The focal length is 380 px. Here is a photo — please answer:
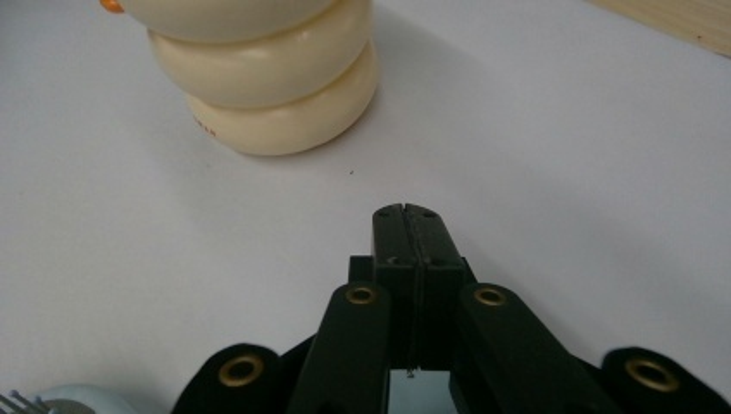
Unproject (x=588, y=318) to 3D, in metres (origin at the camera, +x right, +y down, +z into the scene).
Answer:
(0.084, 0.042, 0.140)

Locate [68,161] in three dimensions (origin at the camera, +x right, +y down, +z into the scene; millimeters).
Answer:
(-169, -26, 211)

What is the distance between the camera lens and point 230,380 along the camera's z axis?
0.055 metres

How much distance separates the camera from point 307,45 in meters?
0.145

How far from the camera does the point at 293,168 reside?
19.2 centimetres

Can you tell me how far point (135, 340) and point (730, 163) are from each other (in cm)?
27.1

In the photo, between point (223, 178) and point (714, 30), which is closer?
point (223, 178)

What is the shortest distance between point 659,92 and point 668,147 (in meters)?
0.038

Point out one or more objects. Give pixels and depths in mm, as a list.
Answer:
- holder (261,71): 146 mm

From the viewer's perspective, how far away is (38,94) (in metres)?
0.245

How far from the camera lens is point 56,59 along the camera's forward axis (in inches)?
10.40

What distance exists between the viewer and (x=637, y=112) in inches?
7.42

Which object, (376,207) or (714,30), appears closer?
(376,207)

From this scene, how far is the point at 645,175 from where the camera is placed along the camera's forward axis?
17.0 cm

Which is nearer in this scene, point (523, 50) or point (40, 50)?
point (523, 50)

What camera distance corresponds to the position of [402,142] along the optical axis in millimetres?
194

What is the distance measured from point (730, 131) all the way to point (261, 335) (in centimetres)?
23.3

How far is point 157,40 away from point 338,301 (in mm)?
140
